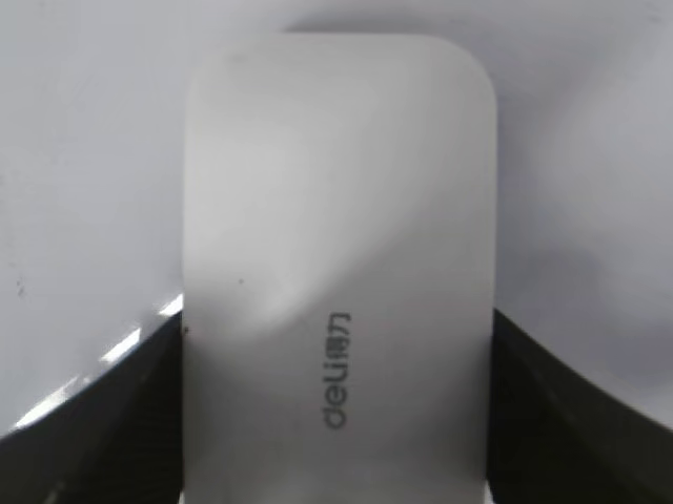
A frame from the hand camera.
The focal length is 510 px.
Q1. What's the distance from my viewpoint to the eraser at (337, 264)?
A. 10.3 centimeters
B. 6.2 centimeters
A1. A

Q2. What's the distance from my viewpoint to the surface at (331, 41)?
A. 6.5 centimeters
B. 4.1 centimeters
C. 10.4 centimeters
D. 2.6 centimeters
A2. C

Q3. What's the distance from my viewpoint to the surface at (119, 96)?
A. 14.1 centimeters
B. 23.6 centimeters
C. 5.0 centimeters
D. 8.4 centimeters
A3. A

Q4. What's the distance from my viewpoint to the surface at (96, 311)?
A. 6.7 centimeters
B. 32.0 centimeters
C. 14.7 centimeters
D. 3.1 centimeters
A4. C

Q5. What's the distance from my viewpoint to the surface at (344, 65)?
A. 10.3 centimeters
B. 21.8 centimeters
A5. A

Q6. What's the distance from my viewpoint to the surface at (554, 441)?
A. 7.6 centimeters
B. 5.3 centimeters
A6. A

